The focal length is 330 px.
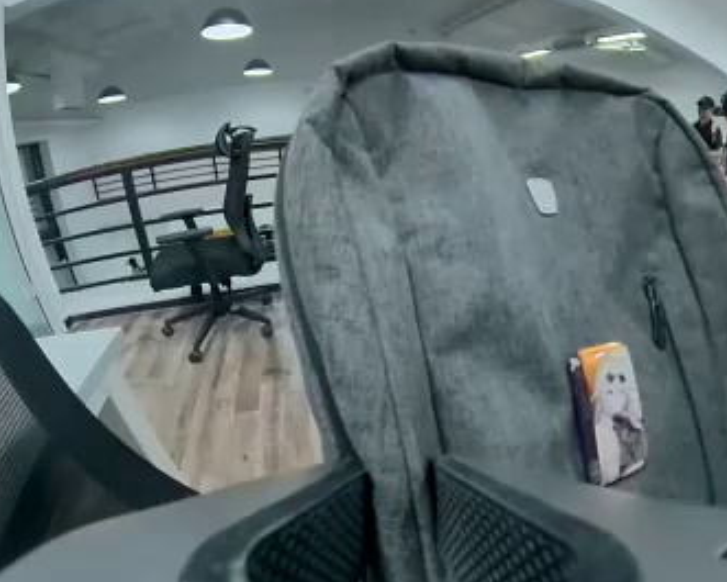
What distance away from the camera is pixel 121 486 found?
11.14 inches

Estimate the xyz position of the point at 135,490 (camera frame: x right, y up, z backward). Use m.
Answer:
(-0.251, -0.214, -0.292)

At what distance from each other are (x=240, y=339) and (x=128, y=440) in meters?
1.342

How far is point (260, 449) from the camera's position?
3.764ft

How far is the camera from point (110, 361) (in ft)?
1.405

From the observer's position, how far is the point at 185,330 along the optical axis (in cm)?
189.2

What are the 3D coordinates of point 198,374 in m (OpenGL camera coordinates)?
(-0.814, -0.408, -1.537)

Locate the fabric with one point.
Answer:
(534, 275)

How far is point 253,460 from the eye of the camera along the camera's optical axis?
1108mm

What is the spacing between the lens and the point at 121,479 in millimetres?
287

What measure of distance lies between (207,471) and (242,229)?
1090 mm

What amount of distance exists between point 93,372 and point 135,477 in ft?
0.547

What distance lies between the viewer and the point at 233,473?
1058 mm

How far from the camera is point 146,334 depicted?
186.4 cm
